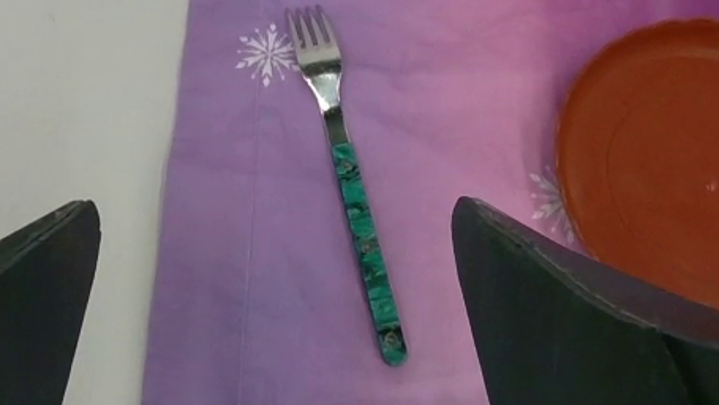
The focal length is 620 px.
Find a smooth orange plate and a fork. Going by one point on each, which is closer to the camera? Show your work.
Smooth orange plate: at (662, 124), depth ~ 32.9 cm
Fork: at (318, 52), depth ~ 36.3 cm
Comparison: 32.9 < 36.3
Answer: smooth orange plate
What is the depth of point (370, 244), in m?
0.31
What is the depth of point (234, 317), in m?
0.31
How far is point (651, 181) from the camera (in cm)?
31.8
